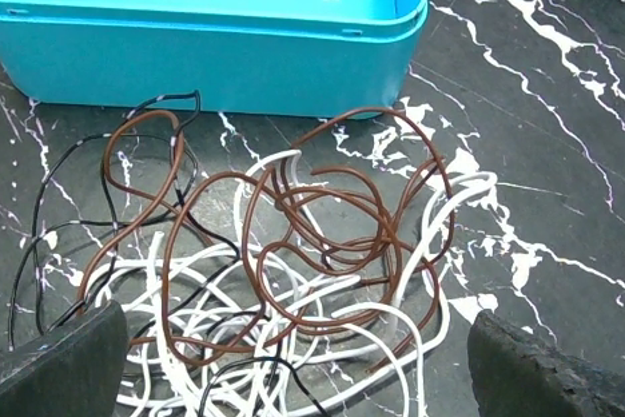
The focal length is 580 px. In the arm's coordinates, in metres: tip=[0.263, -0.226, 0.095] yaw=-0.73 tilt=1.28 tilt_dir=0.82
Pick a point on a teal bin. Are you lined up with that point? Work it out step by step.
Teal bin: pixel (267, 18)
Where the gripper would land if lowered straight down: (280, 379)
Error right in the image ≈ -0.010 m
Error up in the image ≈ 0.122 m
Image right, in the arm's axes = (cos(yaw), sin(yaw)) = (cos(-0.73), sin(-0.73)) = (0.745, -0.667)
Image up, in the arm's axes = (-sin(yaw), cos(yaw)) = (0.667, 0.745)
Move = error right · image right + error up · image up = -0.010 · (0.745, -0.667) + 0.122 · (0.667, 0.745) = (0.074, 0.098) m
New position = tip + move = (0.263, -0.226) + (0.074, 0.098) = (0.337, -0.128) m
Length of the move = √(0.074² + 0.098²) = 0.123 m
Lined up (within 0.02 m)? 0.123 ≥ 0.02, so no
